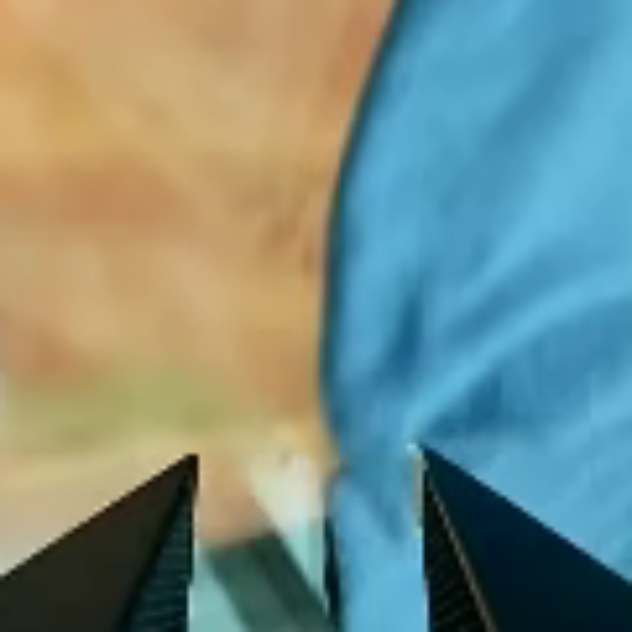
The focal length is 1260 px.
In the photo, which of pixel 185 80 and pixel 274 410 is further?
pixel 274 410

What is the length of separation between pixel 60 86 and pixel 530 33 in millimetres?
96

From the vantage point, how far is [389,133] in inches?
8.77

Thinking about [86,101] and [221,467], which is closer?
[86,101]

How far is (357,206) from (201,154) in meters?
0.042

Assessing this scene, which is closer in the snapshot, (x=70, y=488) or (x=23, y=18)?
(x=23, y=18)

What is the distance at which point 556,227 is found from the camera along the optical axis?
269 millimetres

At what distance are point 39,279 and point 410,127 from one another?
7.3cm

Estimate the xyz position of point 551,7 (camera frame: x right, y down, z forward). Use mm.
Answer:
(43, -56, 228)

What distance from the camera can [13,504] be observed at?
8.85 inches

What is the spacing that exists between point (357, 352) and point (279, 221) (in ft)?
0.160

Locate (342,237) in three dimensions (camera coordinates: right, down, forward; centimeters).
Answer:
(0.5, -1.5, 23.4)

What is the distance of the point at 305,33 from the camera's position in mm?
195

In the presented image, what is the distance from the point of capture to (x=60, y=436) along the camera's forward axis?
0.221 m

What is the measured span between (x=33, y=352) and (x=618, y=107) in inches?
5.15

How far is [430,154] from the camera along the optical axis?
23.5cm

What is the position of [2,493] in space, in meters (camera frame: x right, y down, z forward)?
(-0.055, 0.031, 0.221)

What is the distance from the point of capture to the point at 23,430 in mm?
214

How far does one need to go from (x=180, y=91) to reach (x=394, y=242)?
0.071m

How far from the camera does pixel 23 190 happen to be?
0.180 m

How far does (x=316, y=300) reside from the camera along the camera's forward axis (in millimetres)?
242
